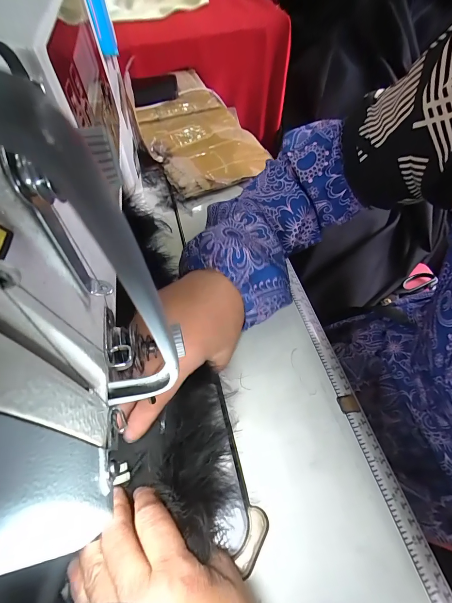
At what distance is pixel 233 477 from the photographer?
22.4 cm

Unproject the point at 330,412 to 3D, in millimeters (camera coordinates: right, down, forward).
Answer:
(84, 90, 249)

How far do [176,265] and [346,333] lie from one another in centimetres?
29.2

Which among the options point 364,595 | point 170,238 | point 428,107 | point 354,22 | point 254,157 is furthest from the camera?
point 354,22

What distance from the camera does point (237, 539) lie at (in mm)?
204

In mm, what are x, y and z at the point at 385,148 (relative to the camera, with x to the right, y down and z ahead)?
(131, -126, 252)

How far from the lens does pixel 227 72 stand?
59.8cm

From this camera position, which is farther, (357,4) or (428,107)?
(357,4)

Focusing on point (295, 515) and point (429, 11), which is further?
point (429, 11)

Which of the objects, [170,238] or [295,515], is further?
[170,238]

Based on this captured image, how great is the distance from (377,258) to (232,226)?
51.6 cm

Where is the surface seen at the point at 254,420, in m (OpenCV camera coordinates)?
(0.023, 0.095, 0.246)

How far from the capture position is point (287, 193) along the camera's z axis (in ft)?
0.983

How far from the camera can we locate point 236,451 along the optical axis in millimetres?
233

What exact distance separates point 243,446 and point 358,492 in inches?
3.38

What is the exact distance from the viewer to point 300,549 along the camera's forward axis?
201 millimetres

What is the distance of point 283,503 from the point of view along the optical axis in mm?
217

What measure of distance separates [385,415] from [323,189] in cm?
29.3

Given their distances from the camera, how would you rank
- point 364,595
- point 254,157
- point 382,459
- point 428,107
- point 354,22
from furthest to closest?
point 354,22 → point 254,157 → point 382,459 → point 428,107 → point 364,595

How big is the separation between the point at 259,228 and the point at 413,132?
0.432ft

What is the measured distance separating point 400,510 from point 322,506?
0.057 m

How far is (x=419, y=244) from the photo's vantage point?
69.3cm

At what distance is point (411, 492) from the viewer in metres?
0.340
